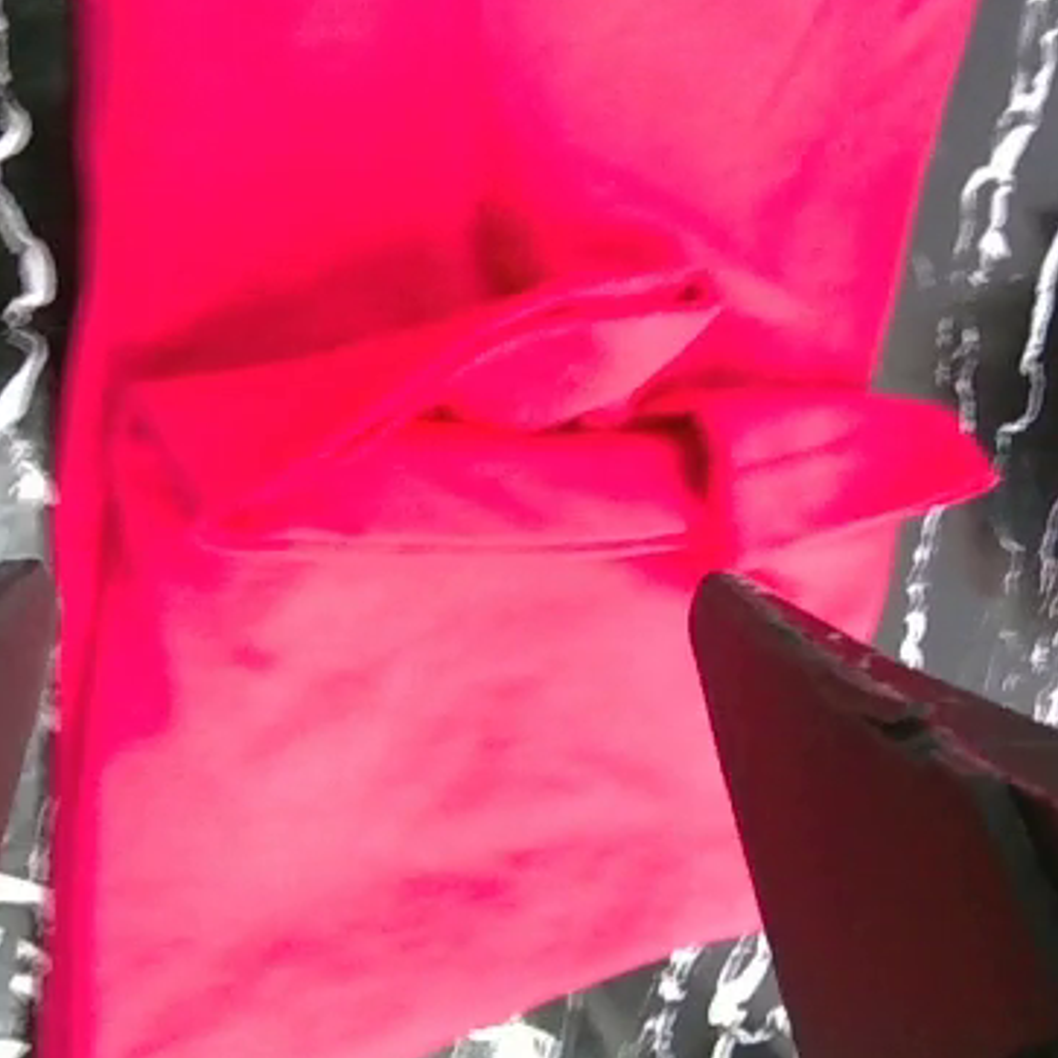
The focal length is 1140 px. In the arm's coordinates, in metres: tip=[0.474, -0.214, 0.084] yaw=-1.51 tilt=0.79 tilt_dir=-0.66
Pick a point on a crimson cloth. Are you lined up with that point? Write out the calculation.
Crimson cloth: at (520, 62)
Where the gripper would land if lowered straight down: (250, 513)
Offset right in the image: about 0.067 m
Offset up in the image: about 0.068 m
Image right, in the arm's axes = (cos(yaw), sin(yaw)) = (cos(-1.51), sin(-1.51)) = (0.061, -0.998)
Image up, in the arm's axes = (-sin(yaw), cos(yaw)) = (0.998, 0.061)
Move = offset right * image right + offset up * image up = 0.067 * (0.061, -0.998) + 0.068 * (0.998, 0.061) = (0.072, -0.063) m
New position = tip + move = (0.474, -0.214) + (0.072, -0.063) = (0.546, -0.277) m
Length of the move = sqrt(0.072^2 + (-0.063)^2) = 0.096 m
Lined up (within 0.02 m)? 0.096 >= 0.02, so no
